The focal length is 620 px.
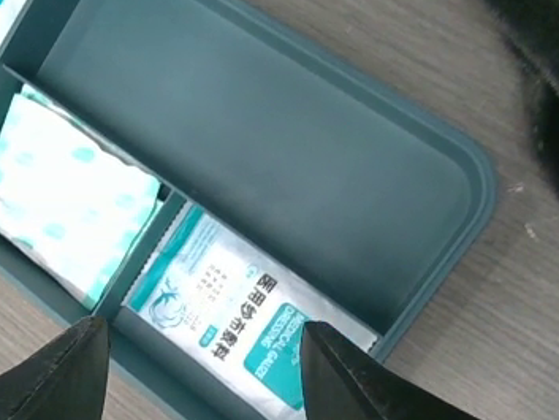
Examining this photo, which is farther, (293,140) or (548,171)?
(293,140)

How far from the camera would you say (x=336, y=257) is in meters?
0.27

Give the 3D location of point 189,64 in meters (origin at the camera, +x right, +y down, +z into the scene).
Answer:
(-0.042, -0.066, 0.287)

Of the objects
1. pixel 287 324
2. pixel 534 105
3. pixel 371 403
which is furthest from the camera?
pixel 287 324

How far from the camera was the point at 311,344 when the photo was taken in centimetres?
13.3

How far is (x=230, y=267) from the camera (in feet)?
0.88

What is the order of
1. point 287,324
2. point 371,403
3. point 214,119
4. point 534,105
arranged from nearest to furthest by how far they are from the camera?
point 371,403
point 534,105
point 287,324
point 214,119

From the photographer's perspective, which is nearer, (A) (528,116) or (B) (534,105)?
(B) (534,105)

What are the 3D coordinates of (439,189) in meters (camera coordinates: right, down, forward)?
(0.064, -0.008, 0.263)

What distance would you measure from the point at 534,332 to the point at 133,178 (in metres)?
0.18

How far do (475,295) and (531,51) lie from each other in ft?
0.31

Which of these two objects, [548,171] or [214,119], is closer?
[548,171]

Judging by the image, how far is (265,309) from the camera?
26.3cm

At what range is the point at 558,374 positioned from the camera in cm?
25.1

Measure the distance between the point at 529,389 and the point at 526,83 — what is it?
12.1 cm

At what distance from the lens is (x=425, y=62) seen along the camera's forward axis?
26.9 cm

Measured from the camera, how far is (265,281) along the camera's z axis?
26.4 centimetres

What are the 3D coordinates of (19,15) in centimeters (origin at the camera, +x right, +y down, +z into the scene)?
(-11.6, -8.7, 27.4)

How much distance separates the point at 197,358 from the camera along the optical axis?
272 mm

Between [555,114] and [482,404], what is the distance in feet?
0.38

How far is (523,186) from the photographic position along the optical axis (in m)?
0.26
